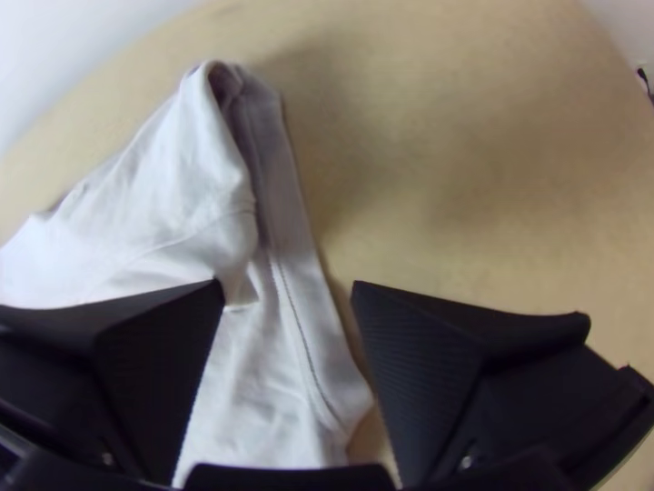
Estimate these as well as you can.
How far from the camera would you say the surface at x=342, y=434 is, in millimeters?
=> 139
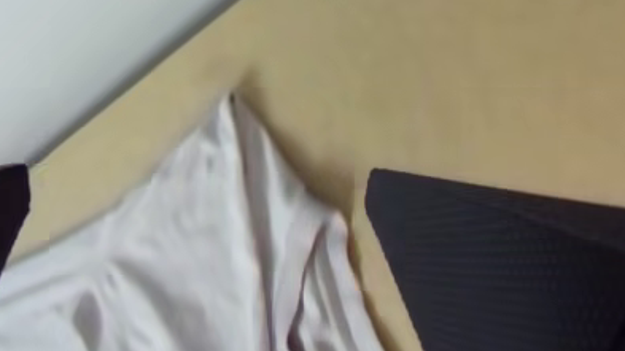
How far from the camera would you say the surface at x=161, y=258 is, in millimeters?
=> 416
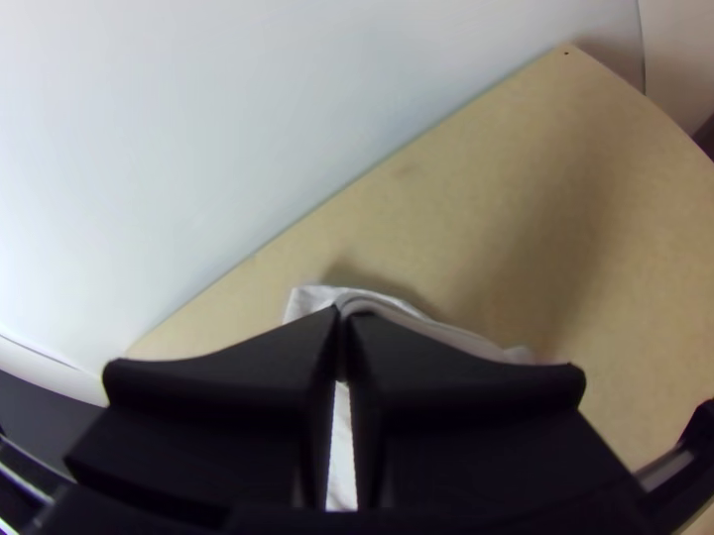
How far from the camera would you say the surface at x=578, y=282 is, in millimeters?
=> 261
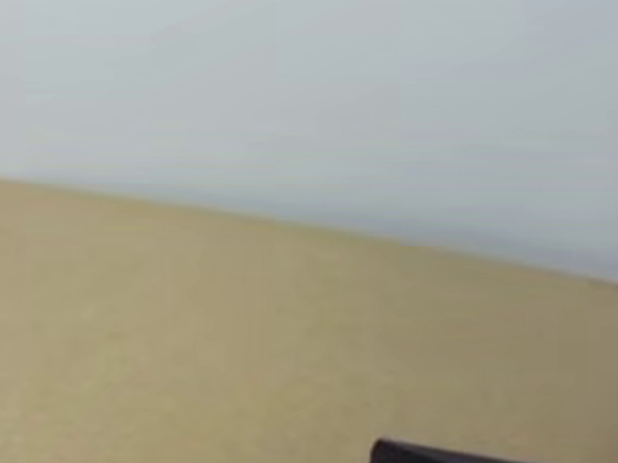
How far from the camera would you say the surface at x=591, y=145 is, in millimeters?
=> 573
